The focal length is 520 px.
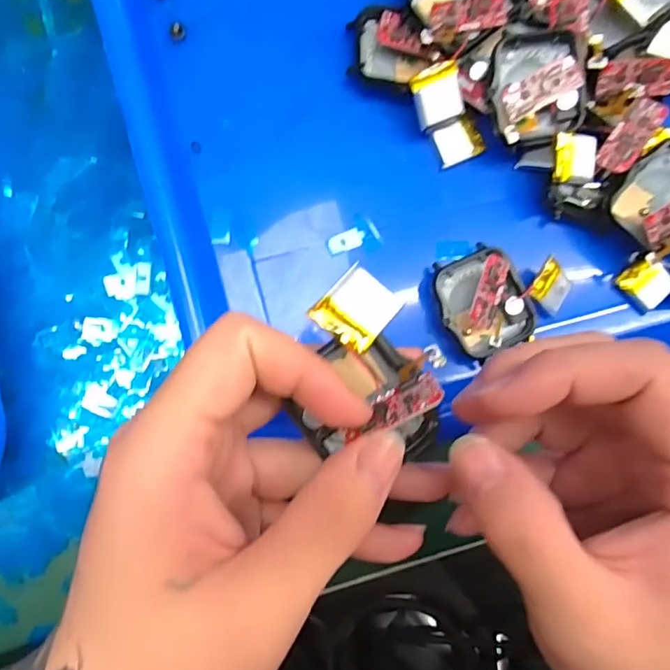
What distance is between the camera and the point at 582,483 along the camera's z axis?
187 mm

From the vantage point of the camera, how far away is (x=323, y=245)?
238 mm

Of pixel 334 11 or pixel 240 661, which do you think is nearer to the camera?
pixel 240 661

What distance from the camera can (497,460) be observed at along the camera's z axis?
15.0cm

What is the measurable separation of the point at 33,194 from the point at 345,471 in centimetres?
18.8

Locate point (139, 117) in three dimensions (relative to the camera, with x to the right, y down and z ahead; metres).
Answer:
(-0.077, -0.085, 0.206)

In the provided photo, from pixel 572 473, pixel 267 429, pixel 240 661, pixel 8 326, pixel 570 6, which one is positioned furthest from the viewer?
pixel 570 6

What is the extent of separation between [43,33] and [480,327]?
23.6 centimetres

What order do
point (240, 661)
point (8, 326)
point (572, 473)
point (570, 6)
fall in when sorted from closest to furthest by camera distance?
point (240, 661) → point (572, 473) → point (8, 326) → point (570, 6)

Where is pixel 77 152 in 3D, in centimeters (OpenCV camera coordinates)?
(-11.5, -8.1, 23.0)

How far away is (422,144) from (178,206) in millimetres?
115

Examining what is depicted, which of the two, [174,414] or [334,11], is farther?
[334,11]

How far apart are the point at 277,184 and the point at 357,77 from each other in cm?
5.9

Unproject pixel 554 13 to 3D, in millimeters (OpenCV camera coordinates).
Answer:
(95, -139, 247)

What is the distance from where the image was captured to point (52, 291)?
0.22 m

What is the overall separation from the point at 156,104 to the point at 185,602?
18.8 cm

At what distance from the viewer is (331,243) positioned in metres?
0.24

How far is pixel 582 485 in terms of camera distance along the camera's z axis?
0.19 m

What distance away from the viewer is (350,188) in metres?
0.25

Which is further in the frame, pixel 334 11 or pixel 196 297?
pixel 334 11

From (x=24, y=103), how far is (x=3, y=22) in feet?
0.13

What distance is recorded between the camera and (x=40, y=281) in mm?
220

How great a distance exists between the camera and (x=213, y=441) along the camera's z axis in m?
0.13
